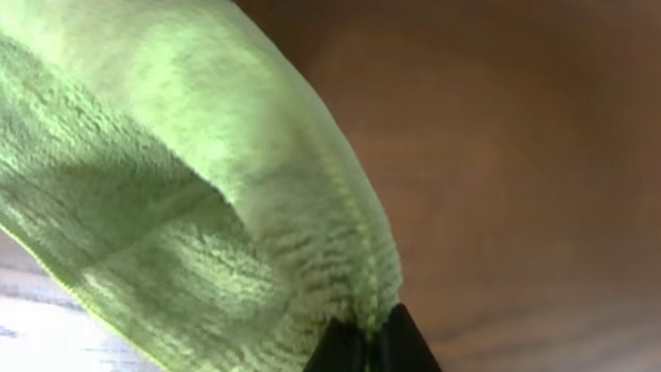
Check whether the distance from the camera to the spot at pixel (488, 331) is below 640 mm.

yep

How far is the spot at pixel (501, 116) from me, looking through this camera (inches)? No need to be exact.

Estimated at 11 in.

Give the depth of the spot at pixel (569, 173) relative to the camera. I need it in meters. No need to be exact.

That's 0.30 m.

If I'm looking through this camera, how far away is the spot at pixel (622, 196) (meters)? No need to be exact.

0.30 m.

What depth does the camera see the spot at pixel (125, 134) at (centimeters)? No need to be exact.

About 22 cm.

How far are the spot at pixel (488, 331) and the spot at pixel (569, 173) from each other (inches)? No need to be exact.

My estimate is 4 in.

